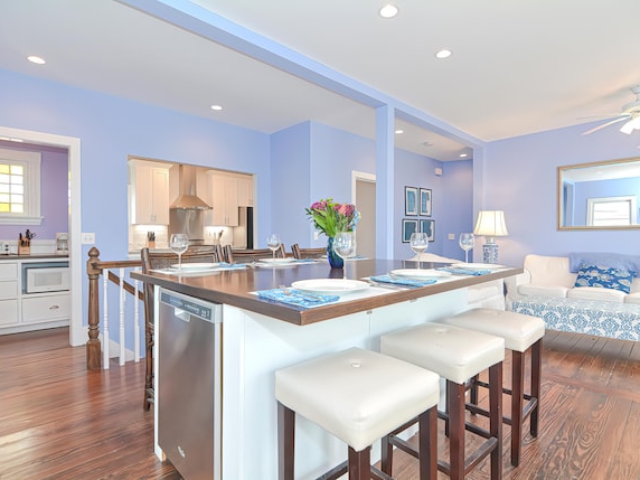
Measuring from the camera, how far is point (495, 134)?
4.94 m

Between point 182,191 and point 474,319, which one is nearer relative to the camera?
point 474,319

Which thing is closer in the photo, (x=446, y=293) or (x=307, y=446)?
(x=307, y=446)

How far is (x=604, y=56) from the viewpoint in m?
2.74

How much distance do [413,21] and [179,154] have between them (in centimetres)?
298

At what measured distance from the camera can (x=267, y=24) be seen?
238cm

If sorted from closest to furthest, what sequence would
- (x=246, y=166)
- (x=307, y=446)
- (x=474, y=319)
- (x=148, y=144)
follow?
(x=307, y=446) → (x=474, y=319) → (x=148, y=144) → (x=246, y=166)

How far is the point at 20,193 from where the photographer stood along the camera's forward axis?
446cm

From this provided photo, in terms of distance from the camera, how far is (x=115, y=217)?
147 inches

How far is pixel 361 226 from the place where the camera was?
637 cm

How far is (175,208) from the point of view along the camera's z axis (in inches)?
234

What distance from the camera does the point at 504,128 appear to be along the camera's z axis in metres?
4.62

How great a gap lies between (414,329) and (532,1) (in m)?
2.19

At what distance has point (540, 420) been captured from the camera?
1.93m

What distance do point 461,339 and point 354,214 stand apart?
0.85 meters

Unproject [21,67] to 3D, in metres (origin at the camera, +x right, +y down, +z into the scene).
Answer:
(-2.62, -1.52, 3.14)

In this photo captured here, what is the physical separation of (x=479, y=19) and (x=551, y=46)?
2.55 ft

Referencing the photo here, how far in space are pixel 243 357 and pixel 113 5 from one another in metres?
2.42

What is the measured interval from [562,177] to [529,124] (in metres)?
0.86

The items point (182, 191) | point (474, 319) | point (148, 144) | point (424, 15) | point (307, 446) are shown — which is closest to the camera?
point (307, 446)

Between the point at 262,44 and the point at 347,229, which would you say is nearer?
the point at 347,229

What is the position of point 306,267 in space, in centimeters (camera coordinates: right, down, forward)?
(-7, 16, 192)

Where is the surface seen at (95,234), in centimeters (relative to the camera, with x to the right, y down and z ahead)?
(-228, -6, 361)
